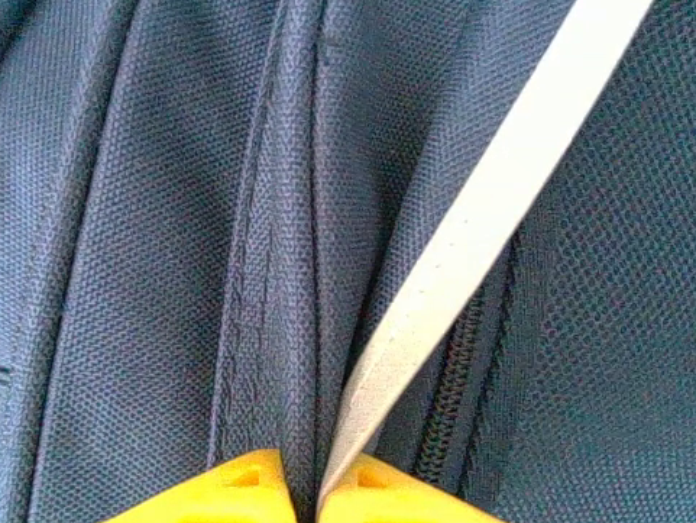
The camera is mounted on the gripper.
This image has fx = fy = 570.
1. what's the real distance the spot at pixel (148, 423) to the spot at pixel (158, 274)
2.6 centimetres.
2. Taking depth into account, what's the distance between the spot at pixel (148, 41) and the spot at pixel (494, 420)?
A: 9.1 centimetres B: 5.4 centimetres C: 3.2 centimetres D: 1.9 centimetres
A
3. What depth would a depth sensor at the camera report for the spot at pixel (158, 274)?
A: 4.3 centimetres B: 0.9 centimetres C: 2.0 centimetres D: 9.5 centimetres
D
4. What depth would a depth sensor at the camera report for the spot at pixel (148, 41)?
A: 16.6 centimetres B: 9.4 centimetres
B
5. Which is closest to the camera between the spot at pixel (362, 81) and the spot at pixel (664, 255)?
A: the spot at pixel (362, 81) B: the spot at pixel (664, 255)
A
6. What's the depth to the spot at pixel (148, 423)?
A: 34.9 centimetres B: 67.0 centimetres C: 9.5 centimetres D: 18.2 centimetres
C
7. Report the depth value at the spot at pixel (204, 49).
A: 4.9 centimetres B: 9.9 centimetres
B
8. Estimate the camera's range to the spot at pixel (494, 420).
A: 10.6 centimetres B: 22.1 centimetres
A
